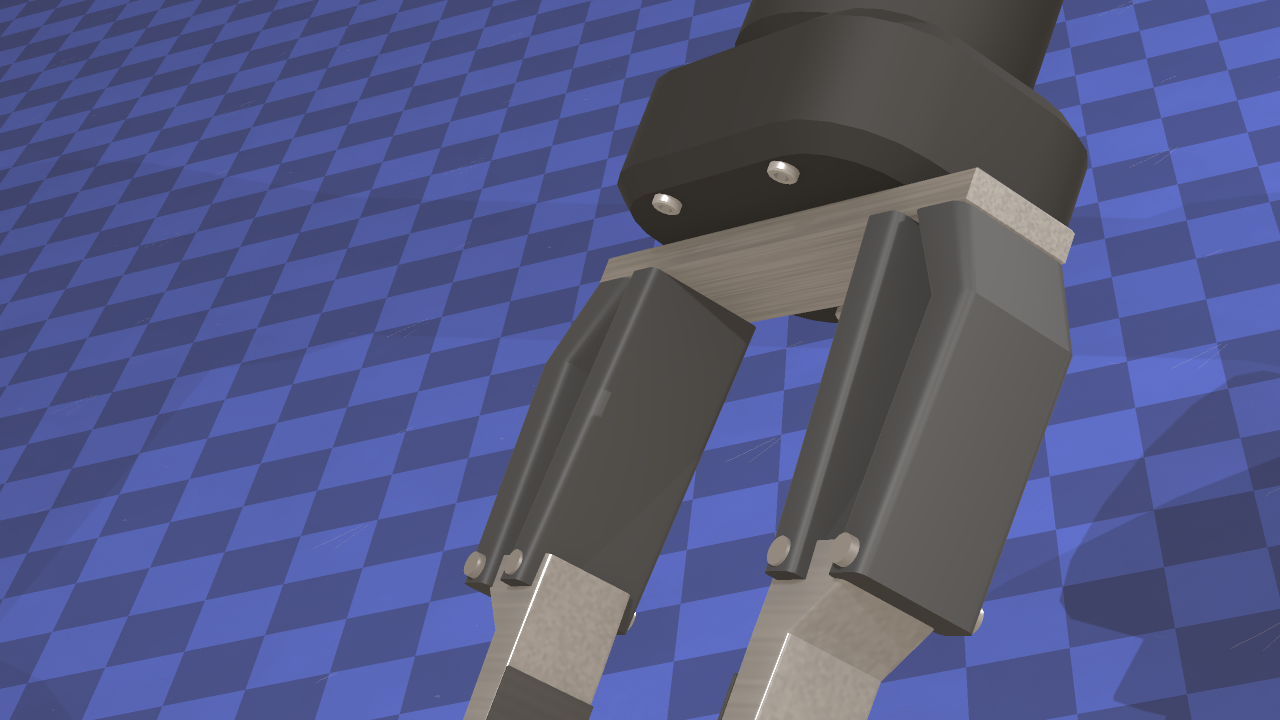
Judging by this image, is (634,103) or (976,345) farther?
(634,103)

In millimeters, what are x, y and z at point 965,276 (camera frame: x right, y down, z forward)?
(45, -12, 338)

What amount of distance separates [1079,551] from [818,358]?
196mm

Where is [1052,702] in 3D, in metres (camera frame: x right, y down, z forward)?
(0.129, 0.107, 0.759)

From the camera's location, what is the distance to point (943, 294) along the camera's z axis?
34.0cm

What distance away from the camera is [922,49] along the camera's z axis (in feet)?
1.20

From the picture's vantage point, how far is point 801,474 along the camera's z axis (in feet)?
1.14

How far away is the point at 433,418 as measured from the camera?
3.432 ft

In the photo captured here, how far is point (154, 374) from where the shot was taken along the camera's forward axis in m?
1.17

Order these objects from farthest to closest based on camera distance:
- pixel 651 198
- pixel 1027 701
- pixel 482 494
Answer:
pixel 482 494 → pixel 1027 701 → pixel 651 198

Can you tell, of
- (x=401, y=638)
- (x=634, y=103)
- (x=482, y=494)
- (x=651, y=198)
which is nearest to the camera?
(x=651, y=198)

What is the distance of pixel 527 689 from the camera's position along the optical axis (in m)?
0.40

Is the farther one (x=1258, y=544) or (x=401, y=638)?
(x=401, y=638)

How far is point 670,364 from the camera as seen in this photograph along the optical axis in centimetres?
41.9

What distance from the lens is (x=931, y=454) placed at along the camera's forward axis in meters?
0.33

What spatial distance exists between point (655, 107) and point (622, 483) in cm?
6.4

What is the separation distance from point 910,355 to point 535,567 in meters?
0.09

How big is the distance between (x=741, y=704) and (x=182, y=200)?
106.8cm

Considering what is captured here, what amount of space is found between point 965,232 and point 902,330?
0.02 m

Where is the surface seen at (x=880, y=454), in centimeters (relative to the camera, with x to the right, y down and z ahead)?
(3.3, 1.3, 33.4)

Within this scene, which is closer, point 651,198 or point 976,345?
point 976,345

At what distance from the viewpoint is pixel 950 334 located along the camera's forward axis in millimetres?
335

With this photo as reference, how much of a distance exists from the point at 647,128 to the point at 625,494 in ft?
0.20
